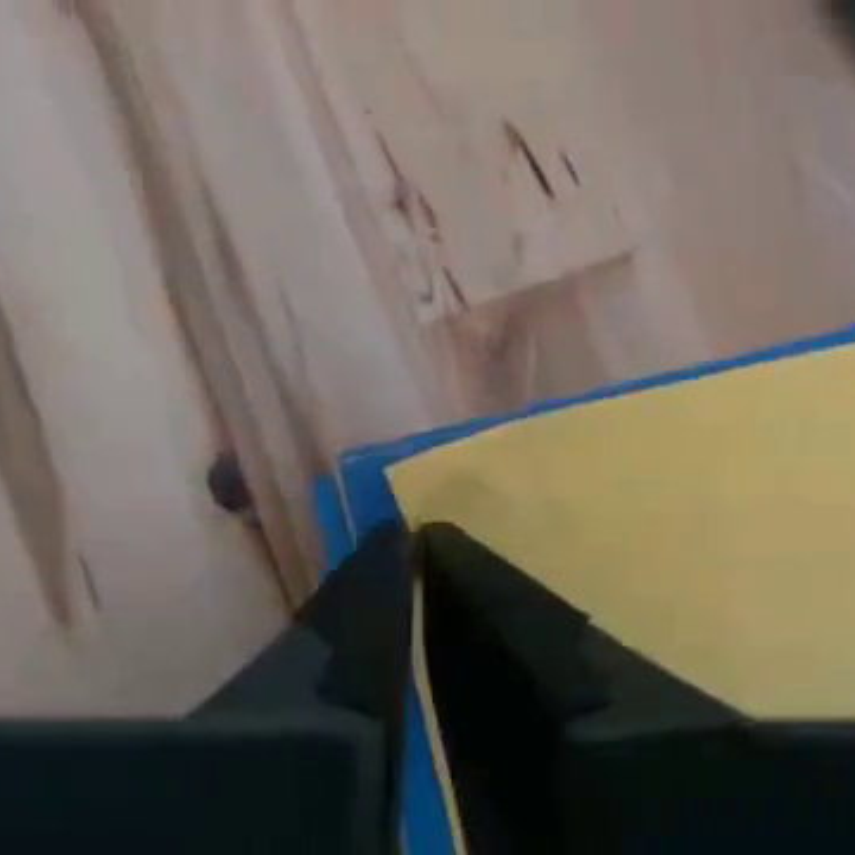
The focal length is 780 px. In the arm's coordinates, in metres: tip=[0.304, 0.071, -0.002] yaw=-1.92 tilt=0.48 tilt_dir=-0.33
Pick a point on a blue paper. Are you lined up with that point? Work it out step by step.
Blue paper: at (362, 495)
Spot straight below the gripper: (423, 559)
Error right in the image: about -0.009 m
Error up in the image: about 0.010 m
Image right, in the arm's axes = (cos(yaw), sin(yaw)) = (cos(-1.92), sin(-1.92)) = (-0.342, -0.940)
Image up, in the arm's axes = (-sin(yaw), cos(yaw)) = (0.940, -0.342)
Move = error right * image right + error up * image up = -0.009 * (-0.342, -0.940) + 0.010 * (0.940, -0.342) = (0.012, 0.005) m
Target = tip + move = (0.304, 0.071) + (0.012, 0.005) = (0.316, 0.076) m
Length of the move = sqrt(0.012^2 + 0.005^2) = 0.013 m
Lined up (within 0.02 m)? 0.013 < 0.02, so yes
